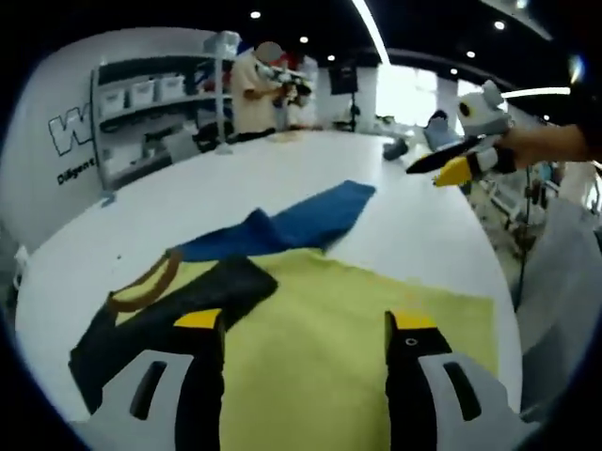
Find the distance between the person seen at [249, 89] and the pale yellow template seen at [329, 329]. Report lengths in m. 1.626 metres.
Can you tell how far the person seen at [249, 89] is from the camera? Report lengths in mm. 1234 millimetres.
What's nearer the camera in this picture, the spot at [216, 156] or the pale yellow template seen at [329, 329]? The pale yellow template seen at [329, 329].
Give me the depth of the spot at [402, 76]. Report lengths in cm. 337.5 centimetres.
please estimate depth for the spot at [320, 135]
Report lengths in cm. 143.9 centimetres.
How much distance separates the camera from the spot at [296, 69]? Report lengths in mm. 3598 millimetres.
